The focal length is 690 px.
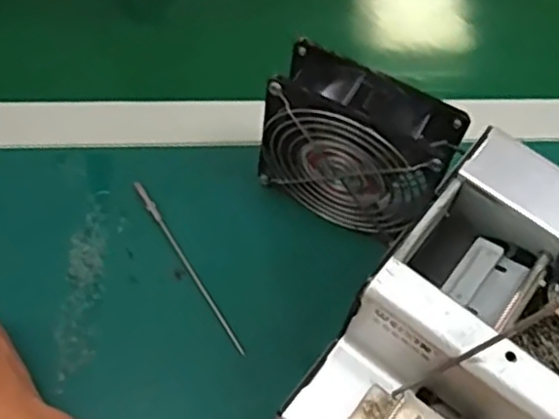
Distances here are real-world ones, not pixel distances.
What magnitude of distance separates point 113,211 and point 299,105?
0.16 metres

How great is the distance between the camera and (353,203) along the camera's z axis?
46.7 centimetres

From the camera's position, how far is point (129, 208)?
0.49 m

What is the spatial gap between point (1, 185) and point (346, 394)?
0.29 metres

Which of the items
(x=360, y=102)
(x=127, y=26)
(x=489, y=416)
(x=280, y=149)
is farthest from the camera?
(x=127, y=26)

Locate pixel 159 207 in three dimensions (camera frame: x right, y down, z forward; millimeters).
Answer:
(-86, -2, 497)

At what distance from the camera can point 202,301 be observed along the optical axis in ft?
1.54

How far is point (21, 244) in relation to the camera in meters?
0.47

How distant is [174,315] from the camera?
46.0cm

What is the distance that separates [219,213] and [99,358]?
13.0 centimetres

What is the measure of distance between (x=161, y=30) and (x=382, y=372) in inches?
17.66

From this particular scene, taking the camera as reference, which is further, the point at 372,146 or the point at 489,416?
the point at 372,146

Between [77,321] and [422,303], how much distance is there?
9.44 inches

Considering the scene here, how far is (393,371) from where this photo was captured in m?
0.36

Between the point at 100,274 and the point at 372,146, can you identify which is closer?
the point at 372,146

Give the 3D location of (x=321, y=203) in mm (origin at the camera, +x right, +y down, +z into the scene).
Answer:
(29, -4, 478)

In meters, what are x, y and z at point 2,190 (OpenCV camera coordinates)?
(-0.196, -0.013, 0.493)

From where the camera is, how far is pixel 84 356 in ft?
1.44

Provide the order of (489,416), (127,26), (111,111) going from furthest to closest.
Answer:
(127,26) → (111,111) → (489,416)

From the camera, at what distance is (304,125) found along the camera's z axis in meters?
0.42

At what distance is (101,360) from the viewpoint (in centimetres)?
43.9

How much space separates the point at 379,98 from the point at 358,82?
1.8cm
